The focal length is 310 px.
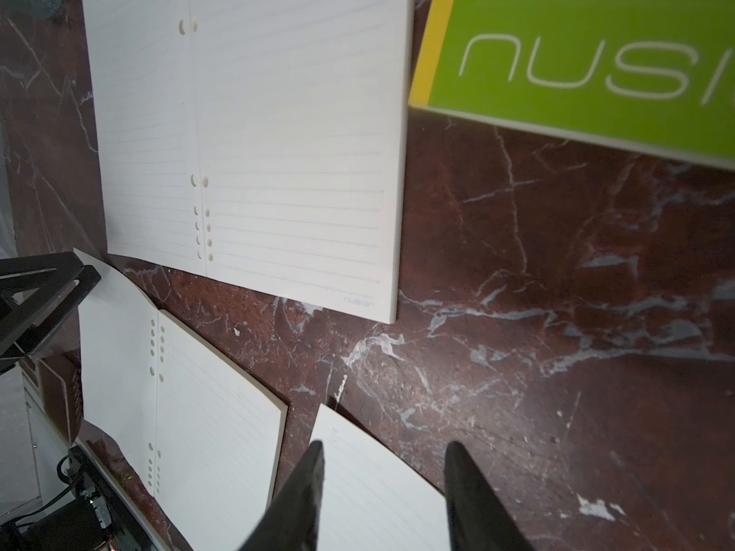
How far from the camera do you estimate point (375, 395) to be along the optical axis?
0.169 metres

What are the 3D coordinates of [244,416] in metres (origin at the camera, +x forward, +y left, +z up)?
(0.229, 0.088, -0.095)

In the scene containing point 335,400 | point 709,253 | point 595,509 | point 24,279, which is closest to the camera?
point 709,253

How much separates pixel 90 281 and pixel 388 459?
1.015 feet

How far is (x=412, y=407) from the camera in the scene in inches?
6.19

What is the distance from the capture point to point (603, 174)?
102 mm

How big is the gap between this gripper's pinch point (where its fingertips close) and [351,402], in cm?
8.7

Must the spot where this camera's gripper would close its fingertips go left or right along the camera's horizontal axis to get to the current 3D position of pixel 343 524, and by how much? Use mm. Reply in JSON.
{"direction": "left", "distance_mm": 21}

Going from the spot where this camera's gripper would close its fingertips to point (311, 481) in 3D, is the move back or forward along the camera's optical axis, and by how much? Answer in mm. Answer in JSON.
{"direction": "back", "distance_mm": 17}

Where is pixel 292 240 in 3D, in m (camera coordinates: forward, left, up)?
(0.181, 0.042, 0.019)

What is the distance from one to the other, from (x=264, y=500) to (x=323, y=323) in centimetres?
14.7

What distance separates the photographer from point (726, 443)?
9.5 cm

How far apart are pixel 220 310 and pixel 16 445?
2.265 ft

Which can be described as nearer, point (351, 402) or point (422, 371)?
point (422, 371)

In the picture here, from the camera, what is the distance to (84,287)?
11.70 inches

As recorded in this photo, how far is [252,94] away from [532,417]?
20.8cm

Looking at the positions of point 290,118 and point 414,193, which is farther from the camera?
point 290,118

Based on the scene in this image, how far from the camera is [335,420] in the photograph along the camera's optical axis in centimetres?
18.3

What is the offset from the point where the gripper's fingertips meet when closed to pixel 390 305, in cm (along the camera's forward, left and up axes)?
(5.5, -0.5, 3.7)

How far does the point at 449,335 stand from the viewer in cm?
14.1

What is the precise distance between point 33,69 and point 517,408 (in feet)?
1.743

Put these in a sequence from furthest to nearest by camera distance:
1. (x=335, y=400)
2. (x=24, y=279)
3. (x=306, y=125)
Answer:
1. (x=24, y=279)
2. (x=335, y=400)
3. (x=306, y=125)

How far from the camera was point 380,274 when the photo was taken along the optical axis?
15.2 centimetres

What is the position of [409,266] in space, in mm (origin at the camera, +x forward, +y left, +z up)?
(147, -20, 4)

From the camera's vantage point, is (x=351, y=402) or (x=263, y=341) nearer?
(x=351, y=402)

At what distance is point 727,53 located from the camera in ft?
0.251

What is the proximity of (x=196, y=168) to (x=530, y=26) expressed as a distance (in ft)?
0.682
